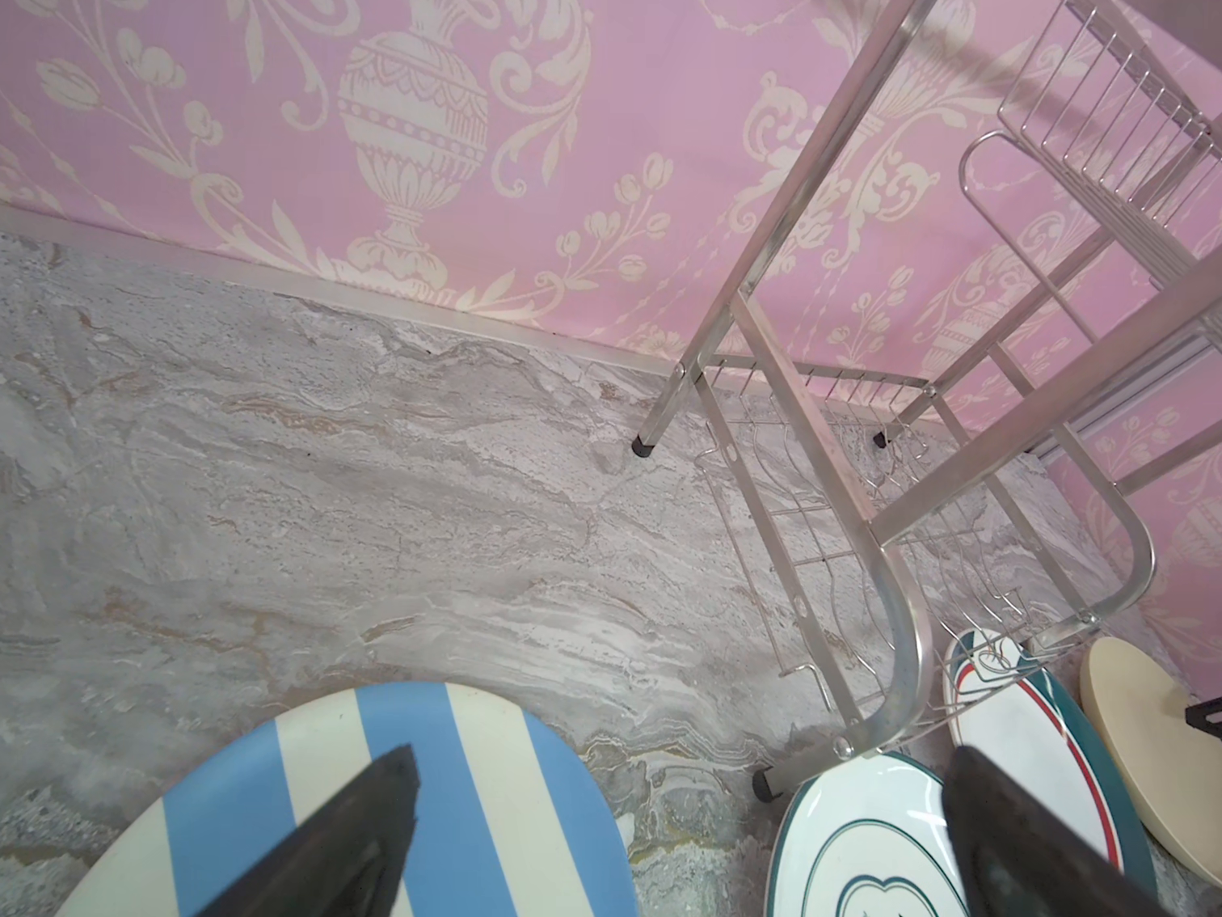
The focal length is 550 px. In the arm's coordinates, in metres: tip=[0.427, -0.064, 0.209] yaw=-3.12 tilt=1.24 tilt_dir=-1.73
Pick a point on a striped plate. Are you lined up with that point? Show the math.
Striped plate: at (516, 885)
Going straight down, the gripper lands at: (453, 902)
Error right in the image ≈ 0.024 m
Error up in the image ≈ 0.006 m
Image right, in the arm's axes = (cos(yaw), sin(yaw)) = (cos(-3.12), sin(-3.12)) = (-1.000, -0.022)
Image up, in the arm's axes = (-sin(yaw), cos(yaw)) = (0.022, -1.000)
Move = error right · image right + error up · image up = 0.024 · (-1.000, -0.022) + 0.006 · (0.022, -1.000) = (-0.024, -0.007) m
Target = tip + move = (0.427, -0.064) + (-0.024, -0.007) = (0.403, -0.071) m
Distance to move = √((-0.024)² + (-0.007)²) = 0.025 m
Lined up (within 0.02 m)? 0.025 ≥ 0.02, so no
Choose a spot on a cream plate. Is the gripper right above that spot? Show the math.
Cream plate: at (865, 894)
Going straight down, the gripper lands at: (453, 902)
Error right in the image ≈ 0.225 m
Error up in the image ≈ 0.010 m
Image right, in the arm's axes = (cos(yaw), sin(yaw)) = (cos(-3.12), sin(-3.12)) = (-1.000, -0.022)
Image up, in the arm's axes = (-sin(yaw), cos(yaw)) = (0.022, -1.000)
Move = error right · image right + error up · image up = 0.225 · (-1.000, -0.022) + 0.010 · (0.022, -1.000) = (-0.225, -0.015) m
Target = tip + move = (0.427, -0.064) + (-0.225, -0.015) = (0.202, -0.079) m
Distance to move = √((-0.225)² + (-0.015)²) = 0.225 m
Lined up (within 0.02 m)? 0.225 ≥ 0.02, so no
